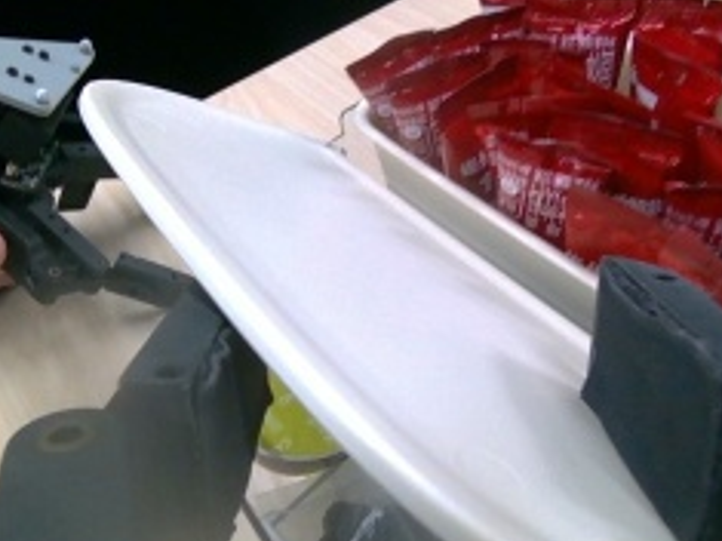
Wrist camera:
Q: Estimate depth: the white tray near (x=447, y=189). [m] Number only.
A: 0.165
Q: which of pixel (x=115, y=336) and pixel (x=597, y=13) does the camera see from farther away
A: pixel (x=115, y=336)
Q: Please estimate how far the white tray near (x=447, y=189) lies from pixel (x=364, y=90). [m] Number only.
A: 0.043
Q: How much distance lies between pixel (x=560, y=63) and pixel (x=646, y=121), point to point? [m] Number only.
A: 0.026
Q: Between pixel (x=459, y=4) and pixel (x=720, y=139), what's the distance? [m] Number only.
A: 0.444
